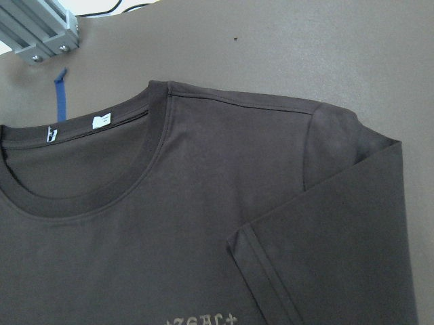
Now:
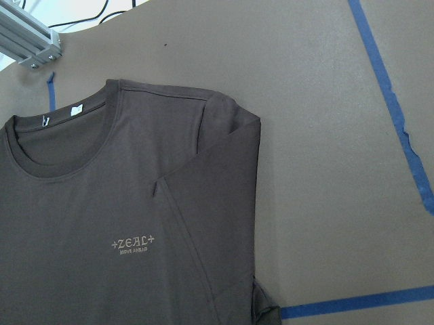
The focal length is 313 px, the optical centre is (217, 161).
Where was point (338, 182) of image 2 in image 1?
out of view
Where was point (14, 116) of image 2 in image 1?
[1, 126]
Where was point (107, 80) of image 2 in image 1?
[150, 82]
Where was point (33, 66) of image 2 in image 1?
[36, 58]
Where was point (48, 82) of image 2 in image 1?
[56, 82]
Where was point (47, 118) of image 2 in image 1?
[54, 131]
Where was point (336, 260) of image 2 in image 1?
out of view
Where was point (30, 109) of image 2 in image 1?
[26, 117]
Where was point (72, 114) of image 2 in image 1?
[94, 126]
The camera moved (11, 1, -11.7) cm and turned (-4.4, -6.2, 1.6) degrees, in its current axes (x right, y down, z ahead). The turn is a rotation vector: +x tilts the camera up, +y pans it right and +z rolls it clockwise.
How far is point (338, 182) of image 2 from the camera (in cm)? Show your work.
Match in image 1: out of view, so can't triangulate
Depth by eye ≈ 29.1 cm
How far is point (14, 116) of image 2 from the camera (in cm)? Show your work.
Match in image 1: (1, 126)
Lens distortion: small
Without the rotation = (1, 126) rotated by (4.4, 6.2, -1.6) degrees = (45, 110)
Disparity in x = 45 - 14 = 31 px
Pixels from centre = 45 - 217 = -172 px
Depth = (focal length · move right - pixels from centre · move ahead) / disparity = (313 · 11 - (-172) · (-11.7)) / 31 = (3443 - 2012.4) / 31 = 1430.6 / 31 = 46.1 cm
